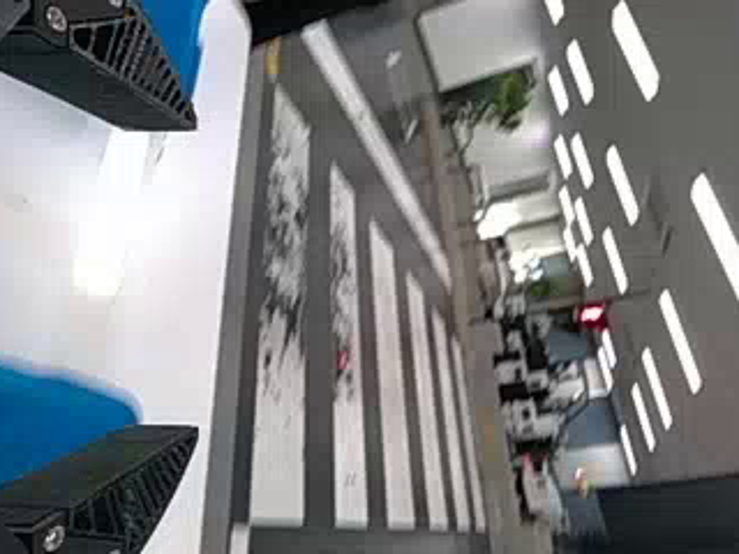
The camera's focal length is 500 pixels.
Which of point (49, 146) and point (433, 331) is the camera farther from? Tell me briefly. My answer is point (433, 331).
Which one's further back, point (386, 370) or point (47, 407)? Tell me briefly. Point (386, 370) is the more distant one.
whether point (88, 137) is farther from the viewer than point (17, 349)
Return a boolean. true
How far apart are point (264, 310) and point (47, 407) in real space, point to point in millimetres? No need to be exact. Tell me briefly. Around 1905 mm, point to point.
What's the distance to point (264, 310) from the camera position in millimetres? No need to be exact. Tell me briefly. I'd say 2227 mm.
